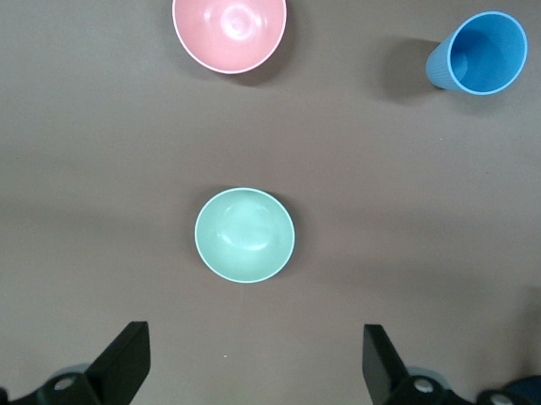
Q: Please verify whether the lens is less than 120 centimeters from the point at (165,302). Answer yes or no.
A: yes
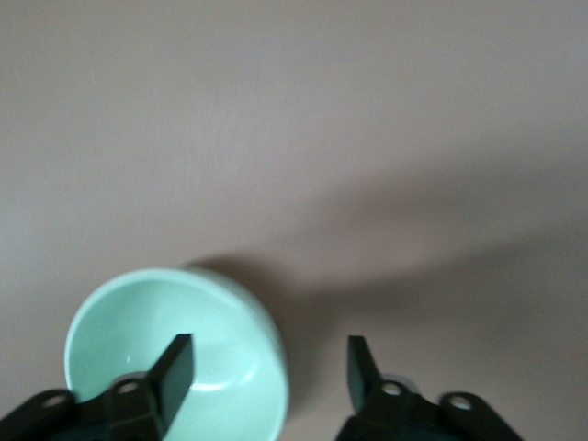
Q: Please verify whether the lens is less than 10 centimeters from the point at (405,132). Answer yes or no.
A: no
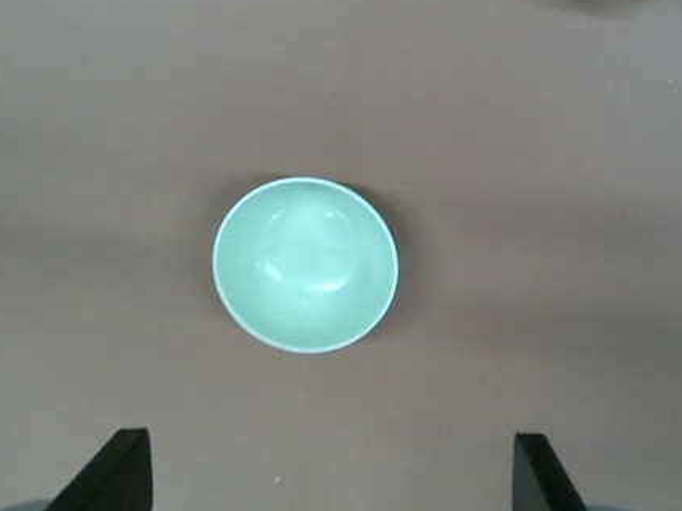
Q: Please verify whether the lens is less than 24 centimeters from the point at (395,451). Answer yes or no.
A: no
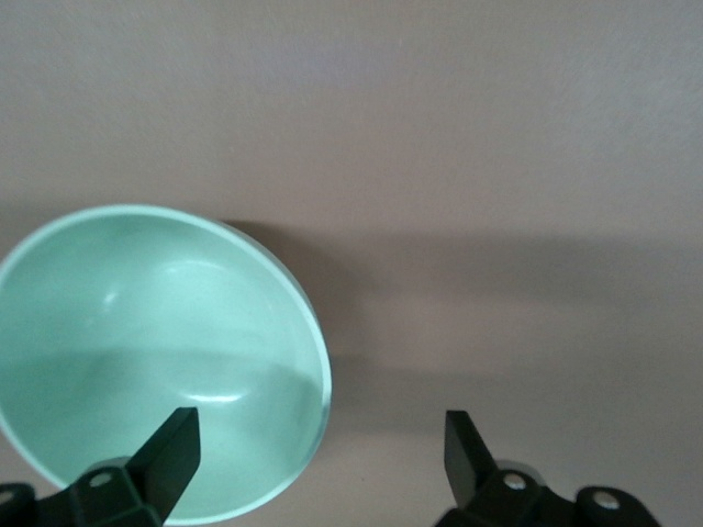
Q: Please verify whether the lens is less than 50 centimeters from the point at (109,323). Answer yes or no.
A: yes
